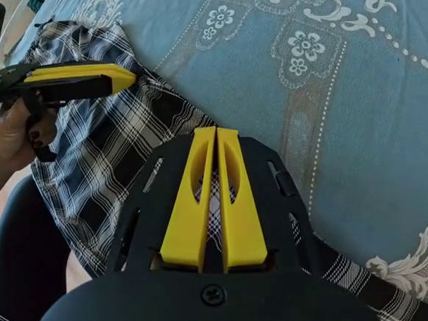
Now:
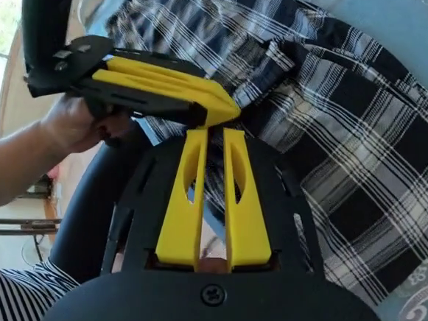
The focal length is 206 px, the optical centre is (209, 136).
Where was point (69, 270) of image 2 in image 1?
[4, 314]
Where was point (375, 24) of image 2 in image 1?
[211, 91]
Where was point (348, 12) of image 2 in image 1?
[187, 78]
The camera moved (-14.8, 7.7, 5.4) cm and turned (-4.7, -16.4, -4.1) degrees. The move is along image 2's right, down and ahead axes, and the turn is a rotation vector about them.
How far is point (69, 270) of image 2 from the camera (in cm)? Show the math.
Same point in image 1: (4, 314)
Lens distortion: too large to triangulate
Estimated depth ≈ 33.6 cm
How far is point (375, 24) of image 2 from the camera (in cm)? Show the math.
Same point in image 1: (211, 91)
Lens distortion: too large to triangulate
Estimated depth ≈ 21.0 cm
